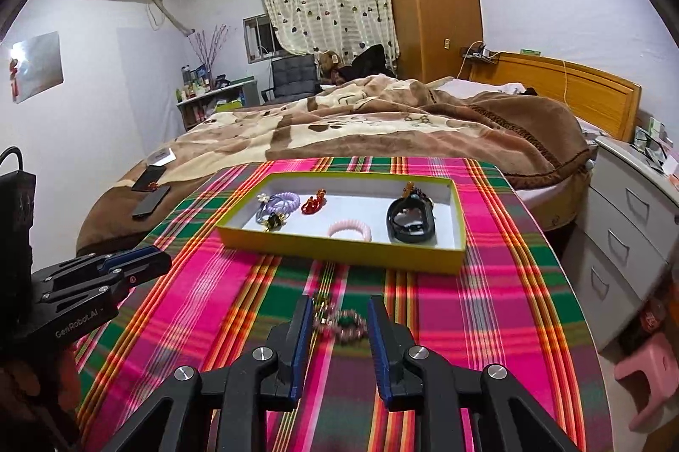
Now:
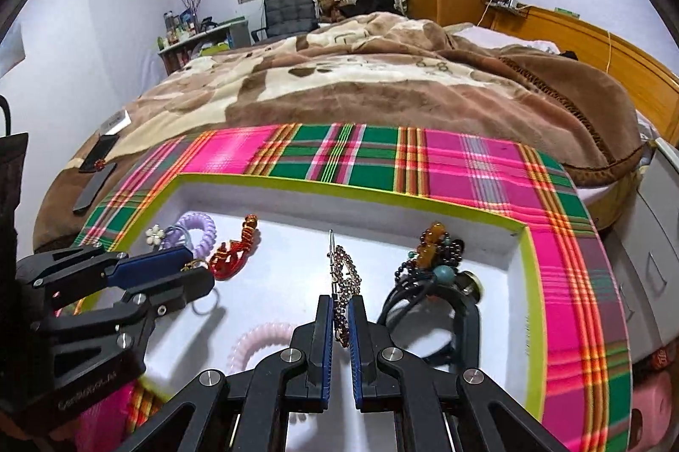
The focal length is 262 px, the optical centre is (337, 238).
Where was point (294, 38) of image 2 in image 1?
[305, 100]
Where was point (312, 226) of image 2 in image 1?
[352, 195]
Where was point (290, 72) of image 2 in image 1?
[309, 128]
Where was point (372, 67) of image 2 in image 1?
[371, 123]
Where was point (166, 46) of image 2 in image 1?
[183, 99]
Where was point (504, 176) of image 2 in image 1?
[452, 173]
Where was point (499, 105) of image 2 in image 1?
[465, 142]
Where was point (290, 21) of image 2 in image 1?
[295, 82]
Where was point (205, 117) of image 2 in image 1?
[247, 158]
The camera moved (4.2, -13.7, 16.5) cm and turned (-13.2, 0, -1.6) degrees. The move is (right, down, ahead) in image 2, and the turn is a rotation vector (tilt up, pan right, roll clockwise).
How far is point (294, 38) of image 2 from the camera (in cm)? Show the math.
Same point in image 1: (305, 100)
Lens distortion: too large to triangulate
Estimated depth: about 89.4 cm
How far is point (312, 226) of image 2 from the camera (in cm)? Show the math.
Same point in image 1: (352, 195)
Lens distortion: small
Without the rotation = (352, 195) rotated by (13.2, 0, 1.6) degrees = (355, 130)
Disparity in y = 130 - 226 = -96 px
Pixels from centre = 130 - 238 = -108 px
Depth = (focal length * move down - pixels from centre * move ahead) / disparity = (262 * (-13.7) - (-108) * 16.5) / (-96) = (-3589.4 - (-1782)) / (-96) = -1807.4 / (-96) = 18.8 cm
